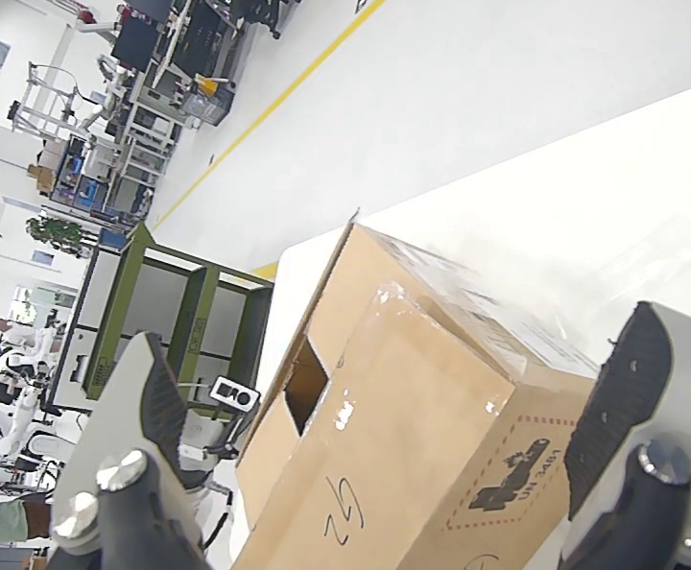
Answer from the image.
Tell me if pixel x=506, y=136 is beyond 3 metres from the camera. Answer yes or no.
No.
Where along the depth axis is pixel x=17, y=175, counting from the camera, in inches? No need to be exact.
Roughly 218 inches.
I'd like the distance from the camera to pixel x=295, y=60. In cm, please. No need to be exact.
Depth: 318 centimetres.
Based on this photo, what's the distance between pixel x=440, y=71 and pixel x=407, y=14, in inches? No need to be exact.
About 21 inches, straight-line.
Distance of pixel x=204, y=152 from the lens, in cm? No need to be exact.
453 centimetres, roughly.
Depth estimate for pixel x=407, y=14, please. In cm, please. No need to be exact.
The camera is 209 centimetres from pixel x=407, y=14.
